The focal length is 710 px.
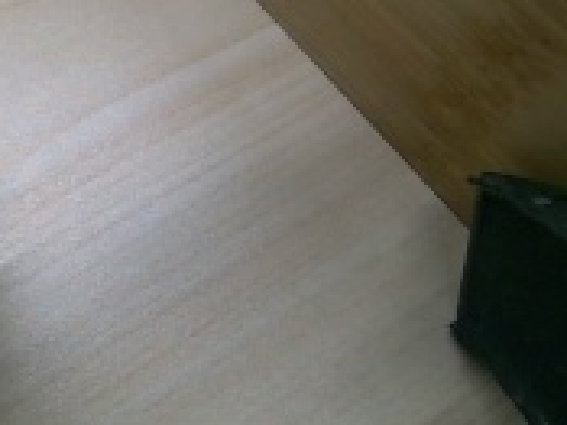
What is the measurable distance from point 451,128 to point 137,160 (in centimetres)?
5.5

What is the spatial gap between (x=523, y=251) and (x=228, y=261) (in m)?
0.050

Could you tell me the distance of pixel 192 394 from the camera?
0.113 meters

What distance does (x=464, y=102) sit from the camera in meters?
0.121

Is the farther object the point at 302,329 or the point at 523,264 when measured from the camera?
the point at 302,329

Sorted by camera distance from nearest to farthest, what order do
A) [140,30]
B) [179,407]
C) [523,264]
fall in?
[523,264] → [179,407] → [140,30]

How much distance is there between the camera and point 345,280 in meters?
0.127

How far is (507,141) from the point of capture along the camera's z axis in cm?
11.5

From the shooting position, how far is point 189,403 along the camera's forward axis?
0.112 metres

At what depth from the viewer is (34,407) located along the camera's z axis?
4.20 inches

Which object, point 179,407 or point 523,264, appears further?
point 179,407

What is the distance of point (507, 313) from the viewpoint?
0.095 metres

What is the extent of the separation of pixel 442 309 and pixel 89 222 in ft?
0.206

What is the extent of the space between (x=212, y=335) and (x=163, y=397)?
0.51 inches

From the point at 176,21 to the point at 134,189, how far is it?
40 millimetres

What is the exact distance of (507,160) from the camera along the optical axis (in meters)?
0.118

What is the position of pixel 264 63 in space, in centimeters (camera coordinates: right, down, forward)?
(-0.4, -3.0, 14.3)

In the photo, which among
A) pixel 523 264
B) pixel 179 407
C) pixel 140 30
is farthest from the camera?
pixel 140 30

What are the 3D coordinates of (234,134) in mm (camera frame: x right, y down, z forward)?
(-10, -15, 135)

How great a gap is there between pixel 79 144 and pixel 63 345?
0.038 m

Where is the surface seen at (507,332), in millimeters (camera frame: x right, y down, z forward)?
(27, 15, 95)

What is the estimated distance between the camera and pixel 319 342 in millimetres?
121
